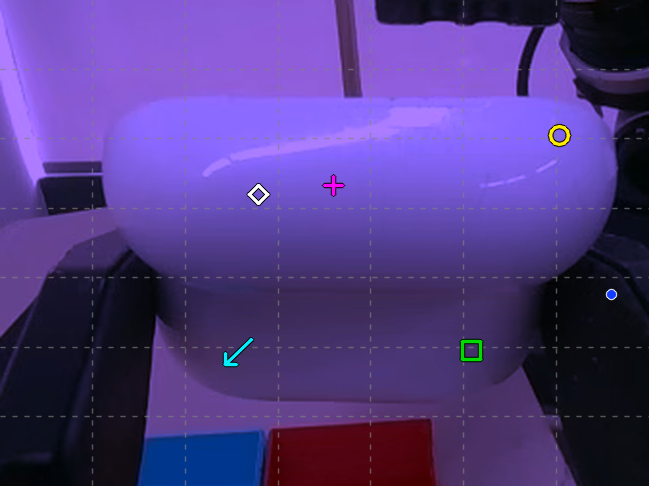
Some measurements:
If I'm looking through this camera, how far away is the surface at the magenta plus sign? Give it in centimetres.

Approximately 7.5 cm

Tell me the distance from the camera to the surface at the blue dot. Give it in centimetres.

Approximately 7.9 cm

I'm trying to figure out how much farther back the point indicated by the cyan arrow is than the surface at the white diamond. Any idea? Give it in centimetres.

Approximately 2.3 cm

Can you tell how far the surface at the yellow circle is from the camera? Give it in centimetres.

Approximately 7.8 cm

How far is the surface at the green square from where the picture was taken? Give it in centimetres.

Approximately 9.5 cm

